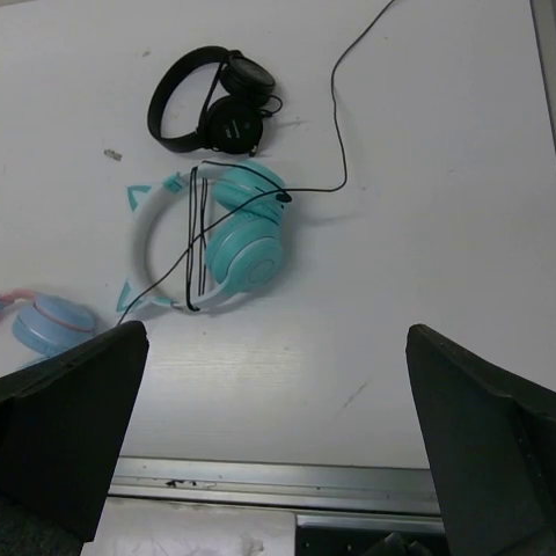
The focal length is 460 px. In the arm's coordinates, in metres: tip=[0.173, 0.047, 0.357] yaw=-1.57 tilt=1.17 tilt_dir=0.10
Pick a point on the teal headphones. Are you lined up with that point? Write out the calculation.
Teal headphones: pixel (241, 248)
Spot straight below the gripper: (360, 386)
Error right in the image ≈ -0.109 m
Error up in the image ≈ 0.132 m
Image right, in the arm's axes = (cos(yaw), sin(yaw)) = (cos(-1.57), sin(-1.57)) = (0.001, -1.000)
Image up, in the arm's axes = (-sin(yaw), cos(yaw)) = (1.000, 0.001)
Move = error right · image right + error up · image up = -0.109 · (0.001, -1.000) + 0.132 · (1.000, 0.001) = (0.132, 0.109) m
Target = tip + move = (0.173, 0.047) + (0.132, 0.109) = (0.305, 0.156) m
Distance to move = √(0.132² + 0.109²) = 0.171 m
Lined up (within 0.02 m)? 0.171 ≥ 0.02, so no
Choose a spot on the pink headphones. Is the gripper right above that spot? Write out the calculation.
Pink headphones: pixel (51, 326)
Spot straight below the gripper: (360, 386)
Error right in the image ≈ -0.320 m
Error up in the image ≈ 0.059 m
Image right, in the arm's axes = (cos(yaw), sin(yaw)) = (cos(-1.57), sin(-1.57)) = (0.001, -1.000)
Image up, in the arm's axes = (-sin(yaw), cos(yaw)) = (1.000, 0.001)
Move = error right · image right + error up · image up = -0.320 · (0.001, -1.000) + 0.059 · (1.000, 0.001) = (0.059, 0.320) m
Target = tip + move = (0.173, 0.047) + (0.059, 0.320) = (0.232, 0.367) m
Distance to move = √(0.059² + 0.320²) = 0.325 m
Lined up (within 0.02 m)? 0.325 ≥ 0.02, so no
